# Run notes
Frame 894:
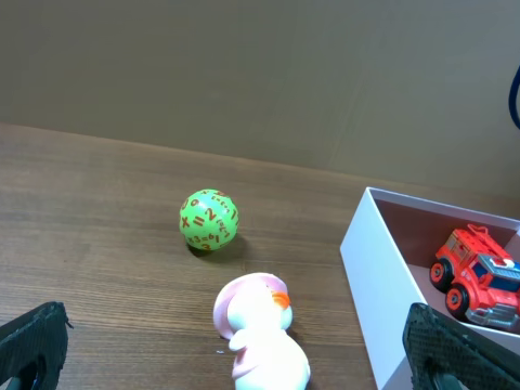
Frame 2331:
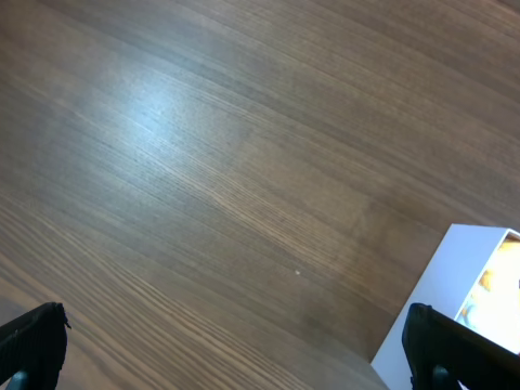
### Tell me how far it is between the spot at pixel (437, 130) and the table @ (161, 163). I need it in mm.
332 mm.

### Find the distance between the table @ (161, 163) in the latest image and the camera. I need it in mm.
423 mm.

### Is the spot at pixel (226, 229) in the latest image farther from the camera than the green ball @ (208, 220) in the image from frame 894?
Yes.

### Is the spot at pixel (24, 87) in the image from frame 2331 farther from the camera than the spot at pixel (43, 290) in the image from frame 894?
Yes.

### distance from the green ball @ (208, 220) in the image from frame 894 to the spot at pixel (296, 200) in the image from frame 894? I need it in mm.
214 mm.

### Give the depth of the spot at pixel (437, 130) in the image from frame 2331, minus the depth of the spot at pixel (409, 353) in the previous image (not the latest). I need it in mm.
335 mm.

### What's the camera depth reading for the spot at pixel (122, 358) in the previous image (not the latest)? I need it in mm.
253 mm.

